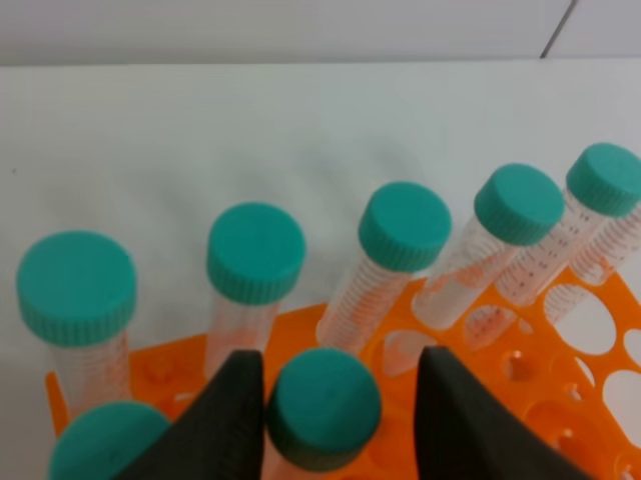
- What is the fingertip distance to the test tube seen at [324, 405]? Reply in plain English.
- 0.021 m, roughly.
